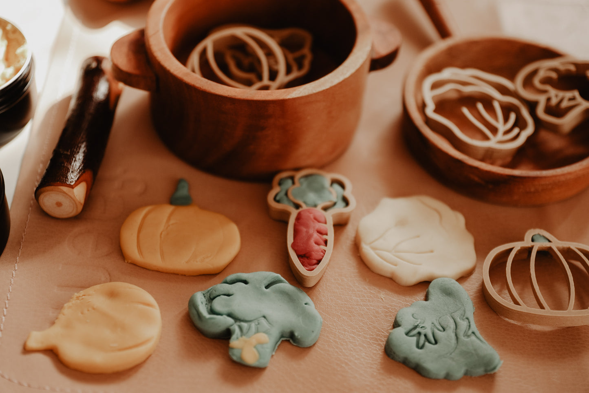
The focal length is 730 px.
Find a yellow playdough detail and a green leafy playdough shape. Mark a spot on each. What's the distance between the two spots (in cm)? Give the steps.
Yellow playdough detail: at (102, 329), depth ≈ 38.8 cm
Green leafy playdough shape: at (255, 315), depth ≈ 39.6 cm
Gap across the image ≈ 8.1 cm
Depth gap = 39.6 − 38.8 = 0.8 cm
Straight-line distance = √(gap across the image² + depth gap²) = √(8.1² + 0.8²) = 8.1 cm
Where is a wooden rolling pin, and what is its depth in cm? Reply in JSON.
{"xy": [80, 141], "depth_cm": 43.9}
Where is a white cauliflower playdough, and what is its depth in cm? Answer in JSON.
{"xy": [415, 240], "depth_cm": 43.8}
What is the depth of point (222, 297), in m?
0.402
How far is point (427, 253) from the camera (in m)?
0.433
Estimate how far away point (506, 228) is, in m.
0.458
